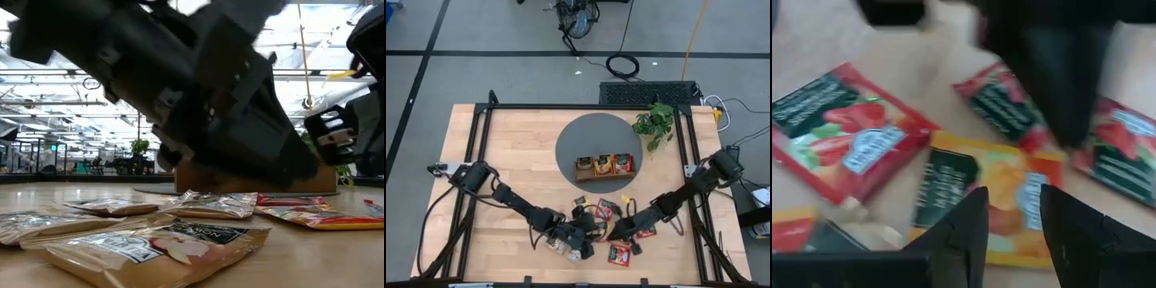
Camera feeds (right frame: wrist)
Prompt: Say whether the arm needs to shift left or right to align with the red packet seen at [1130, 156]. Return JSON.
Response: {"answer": "right"}

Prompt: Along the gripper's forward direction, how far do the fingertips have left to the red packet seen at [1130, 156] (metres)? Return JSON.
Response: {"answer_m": 0.055}

